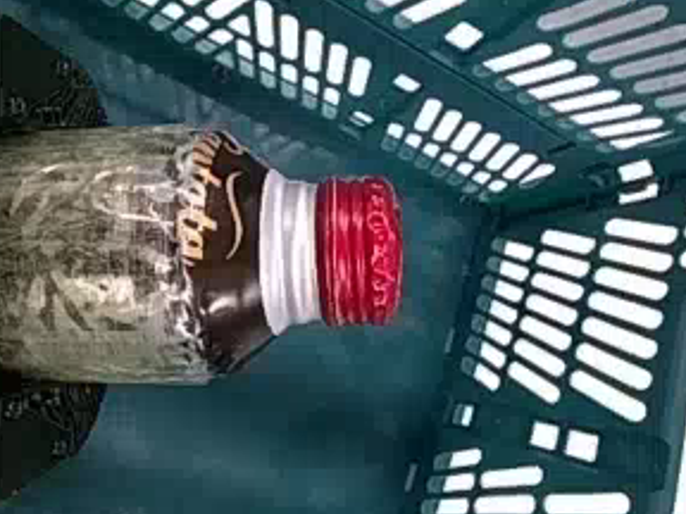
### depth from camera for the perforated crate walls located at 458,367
Approximately 33.9 centimeters.

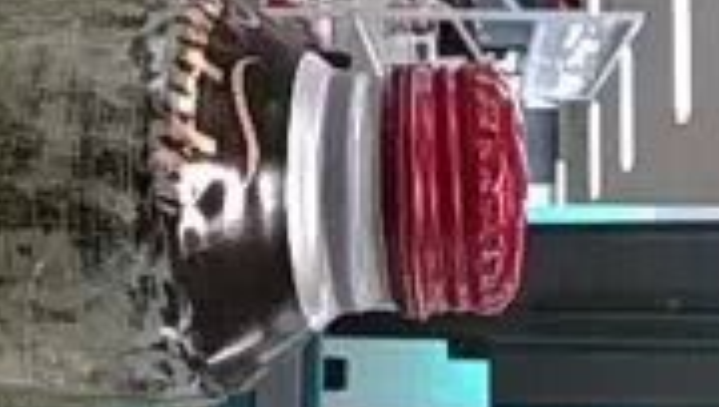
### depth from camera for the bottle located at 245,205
Approximately 12.0 centimeters.

